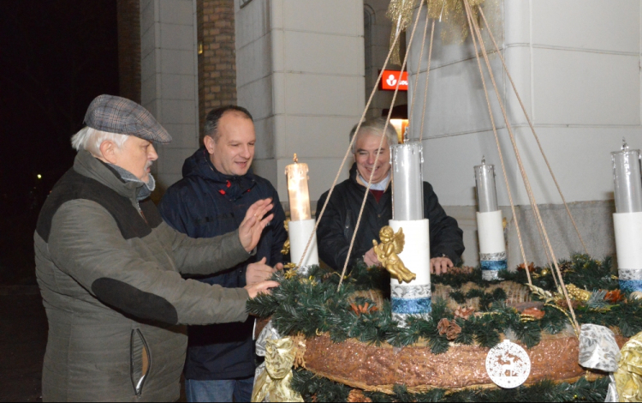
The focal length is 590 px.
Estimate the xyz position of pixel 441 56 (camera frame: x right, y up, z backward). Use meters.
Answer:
(0.87, 1.05, -4.25)

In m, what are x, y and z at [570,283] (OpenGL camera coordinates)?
(0.99, -0.32, -2.34)

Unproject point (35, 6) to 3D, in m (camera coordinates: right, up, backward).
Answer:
(-10.89, 7.43, -22.48)

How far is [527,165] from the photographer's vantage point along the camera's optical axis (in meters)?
3.76

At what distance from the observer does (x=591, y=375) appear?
1718mm

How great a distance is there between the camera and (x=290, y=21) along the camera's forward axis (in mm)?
6469

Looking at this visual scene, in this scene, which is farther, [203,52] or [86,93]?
[86,93]

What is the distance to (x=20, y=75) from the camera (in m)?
23.6

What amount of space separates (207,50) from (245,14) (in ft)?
4.86

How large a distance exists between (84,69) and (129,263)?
24.5 meters

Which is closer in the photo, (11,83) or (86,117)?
(86,117)

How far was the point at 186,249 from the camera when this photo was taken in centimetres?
256

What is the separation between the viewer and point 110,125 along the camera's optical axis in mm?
2086

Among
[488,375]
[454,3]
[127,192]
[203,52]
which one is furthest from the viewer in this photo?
[203,52]

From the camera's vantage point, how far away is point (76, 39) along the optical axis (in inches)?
911

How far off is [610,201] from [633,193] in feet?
6.92

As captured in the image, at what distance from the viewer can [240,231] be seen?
2523 mm

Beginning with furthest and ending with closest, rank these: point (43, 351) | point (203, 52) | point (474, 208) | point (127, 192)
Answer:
point (203, 52)
point (43, 351)
point (474, 208)
point (127, 192)

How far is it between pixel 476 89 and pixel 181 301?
2853 millimetres

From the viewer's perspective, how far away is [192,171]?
3.13 m

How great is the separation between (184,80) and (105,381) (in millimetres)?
9575

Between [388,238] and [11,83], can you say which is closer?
[388,238]

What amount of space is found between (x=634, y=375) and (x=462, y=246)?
152cm
